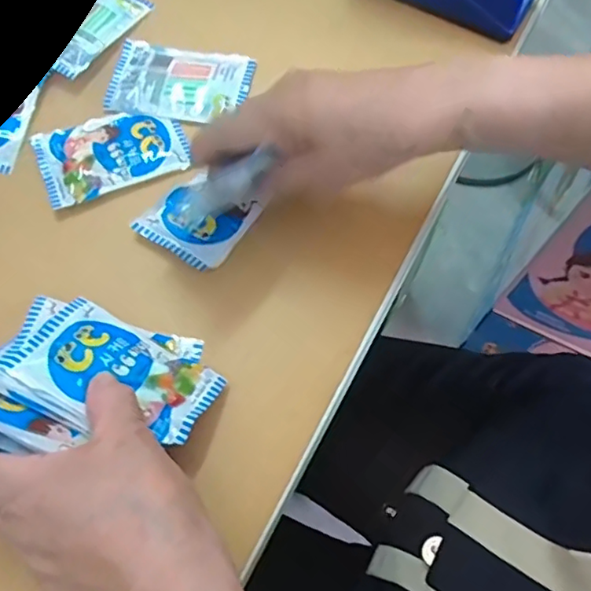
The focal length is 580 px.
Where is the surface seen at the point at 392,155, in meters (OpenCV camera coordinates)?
(0.052, -0.075, 0.312)

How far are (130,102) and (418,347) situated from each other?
1.125 feet

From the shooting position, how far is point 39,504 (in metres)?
0.257

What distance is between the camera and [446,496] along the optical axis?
1.272ft

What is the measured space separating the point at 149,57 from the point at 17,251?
0.586ft

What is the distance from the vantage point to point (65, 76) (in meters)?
0.435

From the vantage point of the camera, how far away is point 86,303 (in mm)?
347

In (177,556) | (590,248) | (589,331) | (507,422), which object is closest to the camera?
(177,556)

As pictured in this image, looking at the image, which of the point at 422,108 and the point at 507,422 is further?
the point at 507,422

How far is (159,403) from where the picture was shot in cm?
31.9

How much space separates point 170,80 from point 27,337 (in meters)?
0.222

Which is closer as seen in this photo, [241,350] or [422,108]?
[422,108]

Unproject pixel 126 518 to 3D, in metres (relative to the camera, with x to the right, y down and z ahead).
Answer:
(-0.073, 0.096, 0.251)

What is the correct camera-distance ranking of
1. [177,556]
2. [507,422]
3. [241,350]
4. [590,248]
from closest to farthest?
[177,556] → [241,350] → [507,422] → [590,248]

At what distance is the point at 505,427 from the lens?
406mm

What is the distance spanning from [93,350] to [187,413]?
0.208 feet

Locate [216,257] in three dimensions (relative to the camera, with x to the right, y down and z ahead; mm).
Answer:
(-51, -25, 378)

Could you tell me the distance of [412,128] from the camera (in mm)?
303

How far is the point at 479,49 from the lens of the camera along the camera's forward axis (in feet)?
1.534

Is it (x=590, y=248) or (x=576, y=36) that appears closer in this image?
(x=590, y=248)

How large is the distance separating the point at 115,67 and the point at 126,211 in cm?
13.0

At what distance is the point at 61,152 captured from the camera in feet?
1.356

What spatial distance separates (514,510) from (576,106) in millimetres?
219
